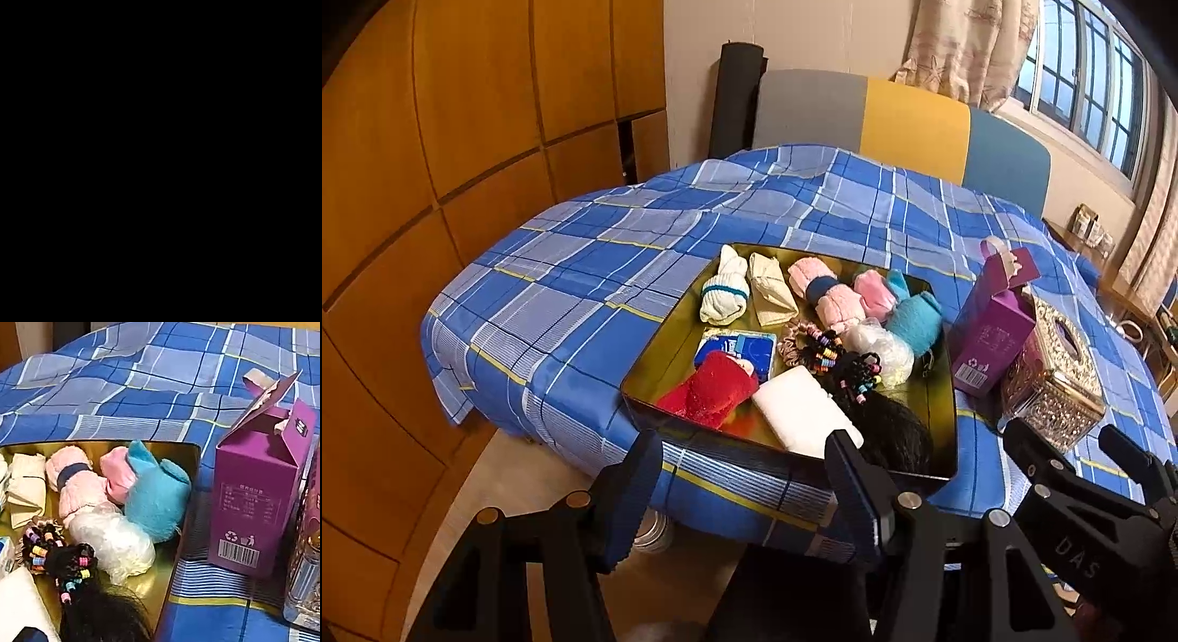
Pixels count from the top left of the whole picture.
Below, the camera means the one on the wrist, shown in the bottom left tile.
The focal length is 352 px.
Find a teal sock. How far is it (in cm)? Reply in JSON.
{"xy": [157, 493], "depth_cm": 29.8}
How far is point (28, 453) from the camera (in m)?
0.42
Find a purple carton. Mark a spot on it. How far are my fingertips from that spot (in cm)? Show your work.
Where the fingertips would meet: at (196, 624), depth ≈ 12.9 cm
Purple carton: at (254, 493), depth ≈ 24.8 cm
Forward = object depth − fingertip depth = 24.8 − 12.9 = 11.9 cm
Right of the fingertips ≈ 4.2 cm
Down from the fingertips ≈ -6.1 cm
Total distance = √(forward² + right² + down²) = √(11.9² + 4.2² + (-6.1)²) = 14.0 cm
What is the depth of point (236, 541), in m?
0.28
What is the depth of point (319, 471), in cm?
25.6
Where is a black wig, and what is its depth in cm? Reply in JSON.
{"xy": [106, 635], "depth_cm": 22.9}
